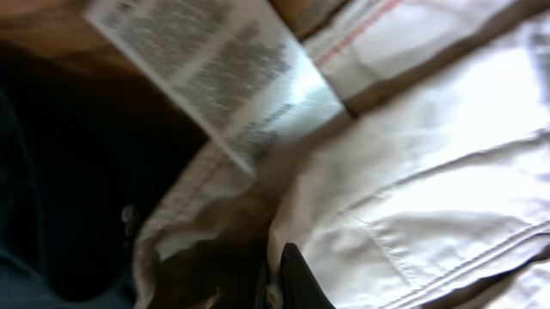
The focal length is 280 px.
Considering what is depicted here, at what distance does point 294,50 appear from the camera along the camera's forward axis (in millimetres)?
92

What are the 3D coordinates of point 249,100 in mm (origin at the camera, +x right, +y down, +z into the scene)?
(-9, -19, 98)

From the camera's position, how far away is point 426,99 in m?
0.102

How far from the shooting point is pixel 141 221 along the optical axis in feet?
0.376

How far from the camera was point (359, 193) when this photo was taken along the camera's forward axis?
12.2 cm

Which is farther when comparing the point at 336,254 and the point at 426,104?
the point at 336,254

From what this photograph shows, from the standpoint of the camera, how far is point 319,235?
0.441 ft

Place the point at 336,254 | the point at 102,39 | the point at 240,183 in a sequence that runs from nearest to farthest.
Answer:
1. the point at 102,39
2. the point at 240,183
3. the point at 336,254

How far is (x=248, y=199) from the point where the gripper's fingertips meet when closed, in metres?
0.029

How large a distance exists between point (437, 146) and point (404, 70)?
3.6cm

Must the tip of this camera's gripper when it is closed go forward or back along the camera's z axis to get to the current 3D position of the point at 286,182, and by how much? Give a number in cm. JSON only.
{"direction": "forward", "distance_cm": 2.4}

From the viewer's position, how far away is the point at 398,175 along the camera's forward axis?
0.119 metres

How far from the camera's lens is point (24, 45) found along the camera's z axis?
8.6 centimetres

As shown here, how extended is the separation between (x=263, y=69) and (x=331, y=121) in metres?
0.033

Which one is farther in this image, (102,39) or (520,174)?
(520,174)

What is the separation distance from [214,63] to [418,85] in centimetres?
7.3

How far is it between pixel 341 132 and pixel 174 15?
71 millimetres

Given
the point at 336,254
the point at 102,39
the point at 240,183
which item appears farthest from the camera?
the point at 336,254

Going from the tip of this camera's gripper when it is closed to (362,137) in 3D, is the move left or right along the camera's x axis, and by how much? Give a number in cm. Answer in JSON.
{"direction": "right", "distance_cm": 3.5}

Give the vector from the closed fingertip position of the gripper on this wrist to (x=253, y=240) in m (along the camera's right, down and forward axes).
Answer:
(-0.009, 0.003, 0.026)

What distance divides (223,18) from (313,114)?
0.146ft

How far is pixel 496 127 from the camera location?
0.373 ft

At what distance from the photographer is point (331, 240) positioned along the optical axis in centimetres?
13.7

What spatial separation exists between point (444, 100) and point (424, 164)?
2.8 cm

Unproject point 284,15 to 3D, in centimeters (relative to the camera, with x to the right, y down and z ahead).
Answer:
(0.3, -4.5, 8.9)

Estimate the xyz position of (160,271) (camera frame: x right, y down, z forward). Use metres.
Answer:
(-0.052, 0.053, 0.126)
